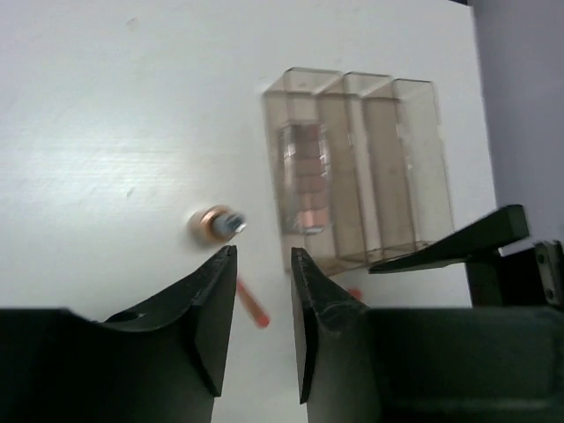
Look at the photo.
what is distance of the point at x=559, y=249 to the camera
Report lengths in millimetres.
Roughly 197 mm from the viewpoint.
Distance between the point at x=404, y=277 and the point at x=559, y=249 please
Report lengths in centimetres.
My estimate is 31.6 cm.
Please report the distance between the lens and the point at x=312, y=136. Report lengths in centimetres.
Its depth is about 44.8 cm.
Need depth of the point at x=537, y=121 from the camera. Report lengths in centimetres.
Looks like 58.8 cm.
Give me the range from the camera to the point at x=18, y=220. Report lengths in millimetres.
Depth: 305 mm.
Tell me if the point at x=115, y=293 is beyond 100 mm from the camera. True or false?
True
